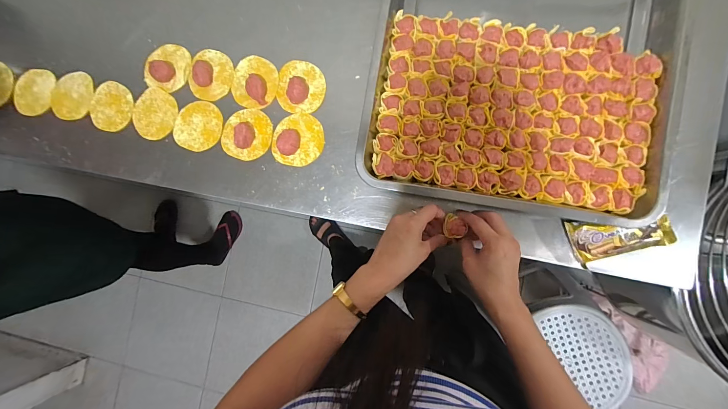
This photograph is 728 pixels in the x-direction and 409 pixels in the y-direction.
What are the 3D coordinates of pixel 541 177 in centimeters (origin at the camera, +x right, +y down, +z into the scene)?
(24.3, -3.7, 42.8)

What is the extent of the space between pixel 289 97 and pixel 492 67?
299mm

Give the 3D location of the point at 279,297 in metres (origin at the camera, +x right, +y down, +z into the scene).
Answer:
(-0.368, 0.406, 1.353)

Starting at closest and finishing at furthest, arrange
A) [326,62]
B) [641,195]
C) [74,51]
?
1. [641,195]
2. [326,62]
3. [74,51]

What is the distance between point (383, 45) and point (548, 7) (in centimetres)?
43.3

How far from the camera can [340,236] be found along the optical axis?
121.1cm

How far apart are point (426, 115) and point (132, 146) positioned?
1.636 ft

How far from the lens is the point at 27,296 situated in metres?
0.742

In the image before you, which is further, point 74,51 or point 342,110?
point 74,51

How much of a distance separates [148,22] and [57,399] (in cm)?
170.6

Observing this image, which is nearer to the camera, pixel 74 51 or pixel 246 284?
pixel 74 51

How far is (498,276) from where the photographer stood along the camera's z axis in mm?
369

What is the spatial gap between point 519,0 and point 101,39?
0.796 meters

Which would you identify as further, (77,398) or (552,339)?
(77,398)

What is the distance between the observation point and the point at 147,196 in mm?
1675

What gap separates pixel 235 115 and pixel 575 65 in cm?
50.3

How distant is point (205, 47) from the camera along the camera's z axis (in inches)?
20.71

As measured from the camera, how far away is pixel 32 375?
4.718 ft

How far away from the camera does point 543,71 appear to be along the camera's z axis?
42.9 cm

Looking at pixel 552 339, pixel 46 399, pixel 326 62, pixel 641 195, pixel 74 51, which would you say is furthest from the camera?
pixel 46 399

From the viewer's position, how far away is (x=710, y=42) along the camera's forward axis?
429mm

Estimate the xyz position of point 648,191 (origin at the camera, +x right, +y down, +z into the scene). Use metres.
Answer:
(0.362, -0.017, 0.398)

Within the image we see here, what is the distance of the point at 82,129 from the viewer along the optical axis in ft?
1.788
